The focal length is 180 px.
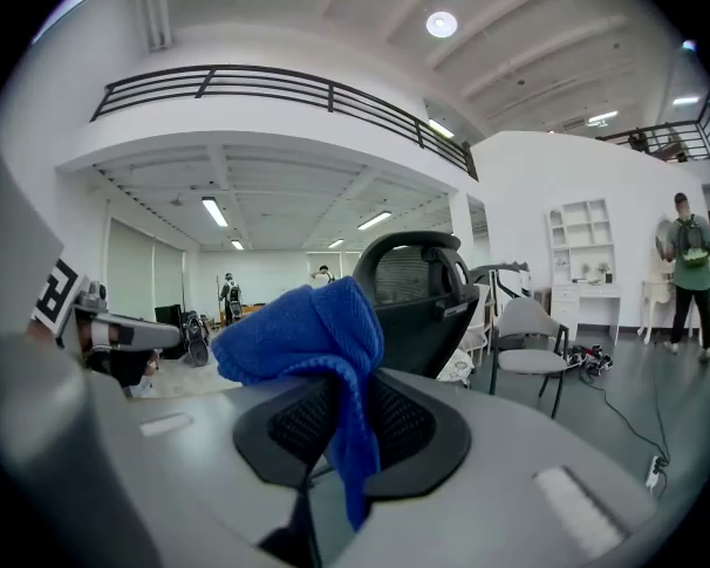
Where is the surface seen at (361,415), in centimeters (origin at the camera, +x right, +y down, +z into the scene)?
(0.4, 8.0, 9.4)

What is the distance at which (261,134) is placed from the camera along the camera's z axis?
3.908ft

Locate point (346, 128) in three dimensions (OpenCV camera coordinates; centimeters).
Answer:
(-10.3, -172.3, 157.2)

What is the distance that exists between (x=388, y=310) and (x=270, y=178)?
287.2cm

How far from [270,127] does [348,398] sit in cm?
202.1

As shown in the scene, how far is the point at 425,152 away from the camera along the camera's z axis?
7.080ft

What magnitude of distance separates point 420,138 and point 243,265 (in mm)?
5583

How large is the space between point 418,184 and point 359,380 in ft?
11.167

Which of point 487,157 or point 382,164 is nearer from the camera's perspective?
point 382,164

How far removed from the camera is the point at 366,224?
3838 mm

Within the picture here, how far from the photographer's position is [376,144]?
1744 millimetres

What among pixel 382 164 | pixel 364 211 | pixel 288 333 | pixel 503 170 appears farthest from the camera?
pixel 364 211

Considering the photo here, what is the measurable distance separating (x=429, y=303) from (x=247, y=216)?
419.1 cm

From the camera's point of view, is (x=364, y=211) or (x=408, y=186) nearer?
(x=408, y=186)

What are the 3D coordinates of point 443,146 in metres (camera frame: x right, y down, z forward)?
(1.678, -2.611, 2.637)

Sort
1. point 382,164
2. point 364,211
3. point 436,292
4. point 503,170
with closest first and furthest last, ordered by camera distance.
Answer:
point 436,292 → point 382,164 → point 503,170 → point 364,211

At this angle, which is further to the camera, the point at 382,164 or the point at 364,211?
the point at 364,211

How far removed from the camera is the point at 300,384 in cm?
7.6

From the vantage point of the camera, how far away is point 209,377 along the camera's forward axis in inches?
82.99

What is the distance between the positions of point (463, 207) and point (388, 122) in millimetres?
1787

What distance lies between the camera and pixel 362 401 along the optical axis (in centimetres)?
9.6

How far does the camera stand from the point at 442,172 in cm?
227.4

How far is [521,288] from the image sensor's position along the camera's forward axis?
166.0 centimetres
